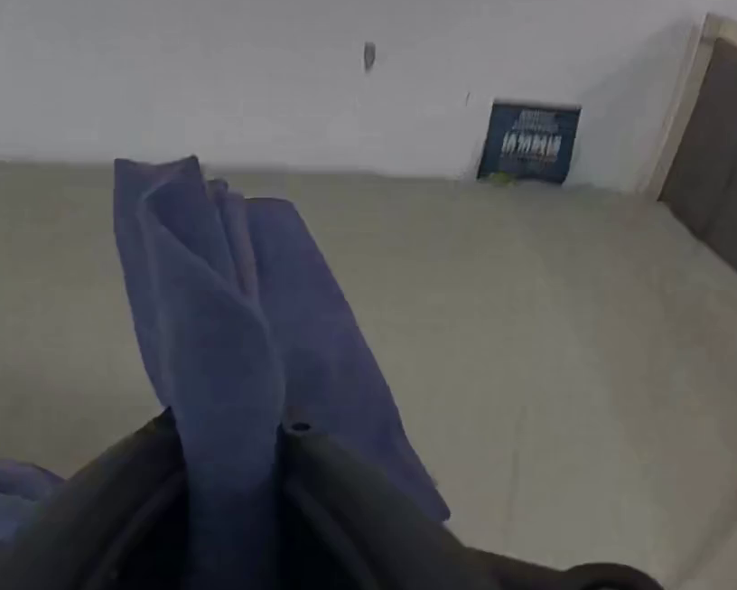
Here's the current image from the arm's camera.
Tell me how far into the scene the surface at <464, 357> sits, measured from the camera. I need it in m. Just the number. 0.557
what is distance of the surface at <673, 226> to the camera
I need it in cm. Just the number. 79.0
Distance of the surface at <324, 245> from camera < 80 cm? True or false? true
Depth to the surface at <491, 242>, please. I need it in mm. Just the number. 715
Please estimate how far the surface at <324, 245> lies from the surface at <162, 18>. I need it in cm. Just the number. 41.1
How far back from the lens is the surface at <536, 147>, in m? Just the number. 0.875
